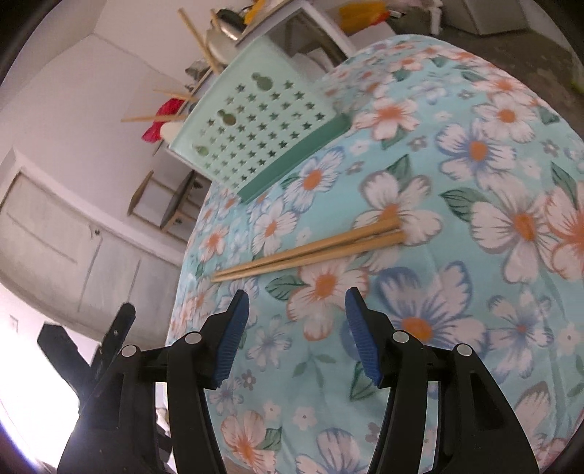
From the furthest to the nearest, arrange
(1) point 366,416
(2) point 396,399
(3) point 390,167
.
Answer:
(3) point 390,167 > (1) point 366,416 > (2) point 396,399

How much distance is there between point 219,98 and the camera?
192 mm

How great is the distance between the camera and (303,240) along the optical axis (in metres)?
0.185

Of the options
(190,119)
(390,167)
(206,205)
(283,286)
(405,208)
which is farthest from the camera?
(206,205)

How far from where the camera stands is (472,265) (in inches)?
3.57

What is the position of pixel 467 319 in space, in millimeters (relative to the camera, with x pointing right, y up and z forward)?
(83, -39, 82)

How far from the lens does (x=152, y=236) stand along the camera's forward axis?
4.560ft

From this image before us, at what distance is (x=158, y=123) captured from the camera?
0.920 meters

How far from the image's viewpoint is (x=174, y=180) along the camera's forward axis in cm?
160.4

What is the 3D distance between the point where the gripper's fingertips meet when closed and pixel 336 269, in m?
0.035

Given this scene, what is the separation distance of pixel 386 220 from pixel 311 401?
0.123 m

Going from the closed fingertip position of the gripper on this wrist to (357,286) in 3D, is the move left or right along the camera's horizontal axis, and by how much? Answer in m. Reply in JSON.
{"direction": "right", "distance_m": 0.035}

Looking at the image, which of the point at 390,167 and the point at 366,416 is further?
the point at 390,167

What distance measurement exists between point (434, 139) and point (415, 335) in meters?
0.140

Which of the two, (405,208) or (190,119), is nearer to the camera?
(405,208)

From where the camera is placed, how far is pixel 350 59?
32.8cm

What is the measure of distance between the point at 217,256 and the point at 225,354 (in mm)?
233

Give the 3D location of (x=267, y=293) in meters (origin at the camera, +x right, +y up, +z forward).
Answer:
(-0.026, -0.045, 0.185)

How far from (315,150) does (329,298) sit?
0.534ft

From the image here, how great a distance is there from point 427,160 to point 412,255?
73 millimetres

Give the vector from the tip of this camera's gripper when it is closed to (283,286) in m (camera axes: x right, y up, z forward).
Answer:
(-0.013, -0.001, 0.048)

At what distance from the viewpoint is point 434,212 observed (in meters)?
0.116

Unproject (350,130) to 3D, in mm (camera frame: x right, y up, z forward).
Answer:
(52, 110, 203)

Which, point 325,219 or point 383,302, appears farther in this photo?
point 325,219

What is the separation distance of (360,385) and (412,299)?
0.179 feet

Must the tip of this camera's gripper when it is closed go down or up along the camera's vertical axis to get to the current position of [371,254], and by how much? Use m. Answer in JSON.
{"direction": "up", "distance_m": 0.028}

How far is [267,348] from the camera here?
6.04 inches
